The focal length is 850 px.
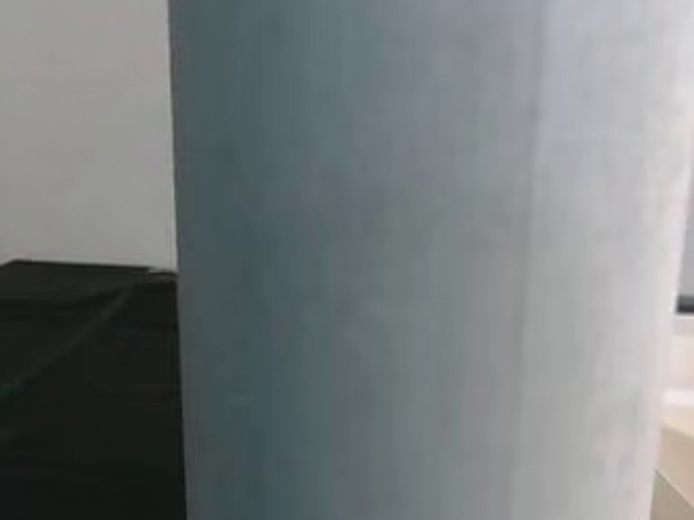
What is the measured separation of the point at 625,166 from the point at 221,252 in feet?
0.09

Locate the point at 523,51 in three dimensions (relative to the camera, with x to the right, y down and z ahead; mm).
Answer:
(11, -13, 54)

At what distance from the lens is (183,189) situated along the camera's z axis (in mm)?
60

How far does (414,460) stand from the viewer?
5.3 cm

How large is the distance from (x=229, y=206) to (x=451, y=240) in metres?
0.01

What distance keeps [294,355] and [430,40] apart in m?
0.02

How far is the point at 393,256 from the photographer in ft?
0.17

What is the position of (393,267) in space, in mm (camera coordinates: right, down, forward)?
(3, 1, 53)

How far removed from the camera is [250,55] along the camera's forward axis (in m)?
0.05

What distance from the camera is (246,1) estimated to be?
0.173 ft

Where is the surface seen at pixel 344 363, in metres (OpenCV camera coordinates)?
(0.000, 0.007, 0.054)

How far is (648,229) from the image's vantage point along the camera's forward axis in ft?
0.18

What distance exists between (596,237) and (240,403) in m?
0.03

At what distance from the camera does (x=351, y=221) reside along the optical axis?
54mm

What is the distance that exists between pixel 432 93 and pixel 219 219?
16 millimetres

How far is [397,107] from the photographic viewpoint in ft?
0.17

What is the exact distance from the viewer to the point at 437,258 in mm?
53
